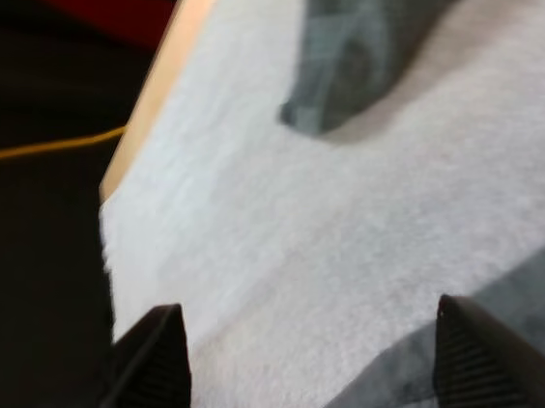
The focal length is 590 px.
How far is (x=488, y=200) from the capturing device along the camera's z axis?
0.238 m

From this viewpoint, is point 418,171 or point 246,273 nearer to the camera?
point 418,171

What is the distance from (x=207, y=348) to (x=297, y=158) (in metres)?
0.177

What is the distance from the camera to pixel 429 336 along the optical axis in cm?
25.9

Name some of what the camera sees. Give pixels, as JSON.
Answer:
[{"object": "tabletop", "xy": [178, 59]}, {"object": "crumpled towel", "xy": [357, 59]}]

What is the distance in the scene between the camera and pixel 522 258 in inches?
8.76

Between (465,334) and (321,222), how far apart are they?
23.6cm

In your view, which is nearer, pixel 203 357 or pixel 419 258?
pixel 419 258

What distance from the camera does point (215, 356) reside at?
0.440m

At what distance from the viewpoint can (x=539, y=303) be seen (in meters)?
0.214

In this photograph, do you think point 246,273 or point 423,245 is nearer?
point 423,245

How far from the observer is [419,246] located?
27.0cm

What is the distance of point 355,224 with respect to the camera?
1.025ft

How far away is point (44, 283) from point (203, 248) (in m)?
0.238

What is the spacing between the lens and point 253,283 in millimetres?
401

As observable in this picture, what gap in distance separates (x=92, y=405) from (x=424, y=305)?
205mm

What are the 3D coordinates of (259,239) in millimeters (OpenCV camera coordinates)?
(-9, 24, 398)

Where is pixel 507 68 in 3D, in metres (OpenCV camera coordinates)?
(0.094, -0.054, 0.234)
